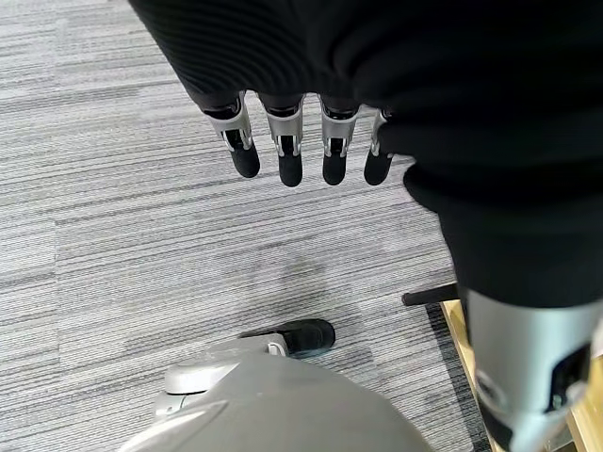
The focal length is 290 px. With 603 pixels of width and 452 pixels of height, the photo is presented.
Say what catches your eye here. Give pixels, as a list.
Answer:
- carpet (141, 263)

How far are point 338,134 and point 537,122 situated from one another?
126mm

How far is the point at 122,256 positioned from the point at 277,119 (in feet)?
1.71

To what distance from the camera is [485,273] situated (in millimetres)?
63

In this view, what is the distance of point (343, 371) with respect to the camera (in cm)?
53.8

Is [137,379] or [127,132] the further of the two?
[127,132]

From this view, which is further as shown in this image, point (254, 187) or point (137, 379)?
point (254, 187)

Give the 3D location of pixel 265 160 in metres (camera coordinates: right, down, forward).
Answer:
(-0.091, -0.176, 0.628)

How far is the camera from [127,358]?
508 millimetres

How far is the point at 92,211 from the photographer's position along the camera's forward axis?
56.1cm

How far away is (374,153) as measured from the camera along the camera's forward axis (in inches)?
6.75

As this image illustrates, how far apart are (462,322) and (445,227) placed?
1.610 feet

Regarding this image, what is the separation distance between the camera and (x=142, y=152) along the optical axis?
0.60 metres

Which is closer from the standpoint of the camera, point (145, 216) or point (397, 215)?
point (145, 216)

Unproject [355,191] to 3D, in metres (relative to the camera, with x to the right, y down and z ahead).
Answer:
(0.103, -0.111, 0.633)

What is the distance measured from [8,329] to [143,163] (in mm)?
369

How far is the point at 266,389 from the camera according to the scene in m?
0.14

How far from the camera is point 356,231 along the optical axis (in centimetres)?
61.0
